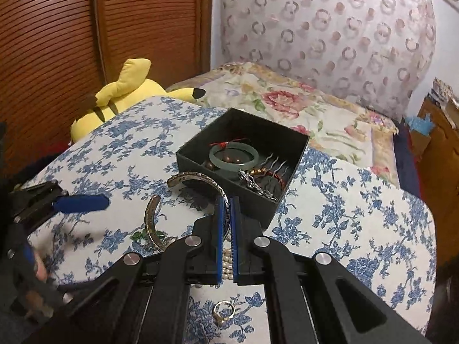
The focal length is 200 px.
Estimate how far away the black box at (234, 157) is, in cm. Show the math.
Actual size ≈ 14.4 cm
Edges: (193, 137), (289, 184)
Apparent size = √((289 - 193)² + (184 - 137)²) = 107 px
Distance = focal length · actual size / apparent size = 200 · 14.4 / 107 = 26.9 cm
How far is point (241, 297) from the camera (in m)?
0.157
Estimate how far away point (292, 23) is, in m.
1.576
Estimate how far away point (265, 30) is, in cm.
175.4
